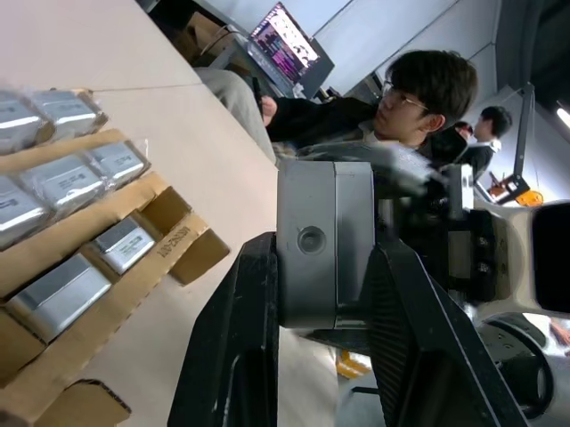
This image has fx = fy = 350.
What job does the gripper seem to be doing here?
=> Packing or unpacking silver-grey blocks
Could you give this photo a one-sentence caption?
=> A robotic gripper holds a silver-grey block beside cardboard packaging filled with similar blocks.
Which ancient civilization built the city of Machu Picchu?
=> The Inca
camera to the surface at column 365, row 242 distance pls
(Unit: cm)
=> 9.1cm
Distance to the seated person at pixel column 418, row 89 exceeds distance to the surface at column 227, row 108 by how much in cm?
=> 18.7cm
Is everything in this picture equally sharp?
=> No, the robot parts on the right look blurry while the block in the gripper is clearer.
